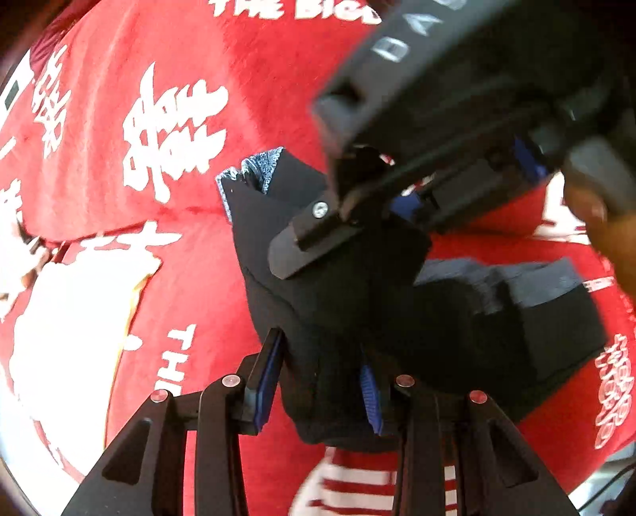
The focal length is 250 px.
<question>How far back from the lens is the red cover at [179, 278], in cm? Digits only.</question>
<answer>30.9</answer>
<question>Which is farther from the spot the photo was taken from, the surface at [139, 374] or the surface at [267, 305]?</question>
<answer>surface at [139, 374]</answer>
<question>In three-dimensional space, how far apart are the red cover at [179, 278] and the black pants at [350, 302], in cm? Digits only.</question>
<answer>29.9</answer>
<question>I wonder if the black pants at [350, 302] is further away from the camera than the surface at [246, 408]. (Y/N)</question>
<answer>Y</answer>
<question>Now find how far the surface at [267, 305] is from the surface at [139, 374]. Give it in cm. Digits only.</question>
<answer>24.2</answer>
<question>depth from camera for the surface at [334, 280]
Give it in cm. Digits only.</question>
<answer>9.6</answer>
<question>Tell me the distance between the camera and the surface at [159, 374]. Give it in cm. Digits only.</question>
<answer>21.9</answer>
